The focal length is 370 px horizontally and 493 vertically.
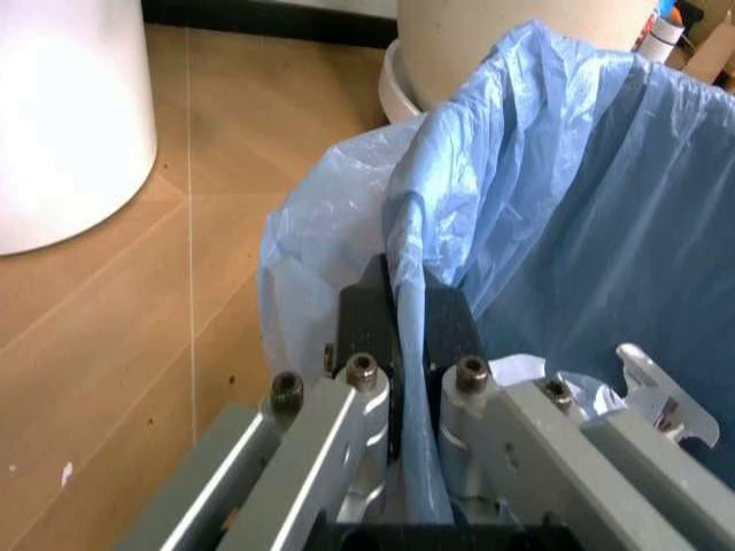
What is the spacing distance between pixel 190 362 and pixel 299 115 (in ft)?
1.506

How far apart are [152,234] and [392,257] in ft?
1.678

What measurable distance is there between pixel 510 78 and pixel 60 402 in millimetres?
471

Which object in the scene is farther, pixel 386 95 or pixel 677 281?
pixel 386 95

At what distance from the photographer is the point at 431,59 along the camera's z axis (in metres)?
0.599

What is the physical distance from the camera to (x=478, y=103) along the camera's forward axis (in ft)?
0.407

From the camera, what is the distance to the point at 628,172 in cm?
17.7

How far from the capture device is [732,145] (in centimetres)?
15.7

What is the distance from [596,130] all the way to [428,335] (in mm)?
129

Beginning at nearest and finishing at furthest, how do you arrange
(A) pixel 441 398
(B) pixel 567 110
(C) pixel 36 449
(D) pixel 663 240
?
(A) pixel 441 398
(B) pixel 567 110
(D) pixel 663 240
(C) pixel 36 449

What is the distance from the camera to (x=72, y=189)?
17.68 inches

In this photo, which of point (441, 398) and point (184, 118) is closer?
point (441, 398)

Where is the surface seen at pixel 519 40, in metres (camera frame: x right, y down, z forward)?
(0.055, -0.063, 0.131)

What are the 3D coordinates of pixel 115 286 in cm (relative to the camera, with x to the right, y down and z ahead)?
(-31.6, 1.0, 46.3)

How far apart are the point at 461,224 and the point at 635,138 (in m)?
0.093

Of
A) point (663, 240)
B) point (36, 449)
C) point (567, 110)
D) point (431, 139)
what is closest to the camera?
point (431, 139)

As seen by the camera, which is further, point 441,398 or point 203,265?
point 203,265

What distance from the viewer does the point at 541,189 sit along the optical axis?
16.8cm

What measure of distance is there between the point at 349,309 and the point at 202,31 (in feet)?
3.008

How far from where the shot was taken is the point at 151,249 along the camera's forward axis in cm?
50.4

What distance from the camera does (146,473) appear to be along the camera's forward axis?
36.7 centimetres

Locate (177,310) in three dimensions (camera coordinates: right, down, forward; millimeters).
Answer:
(-239, 32, 467)

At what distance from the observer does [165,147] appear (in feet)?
2.013
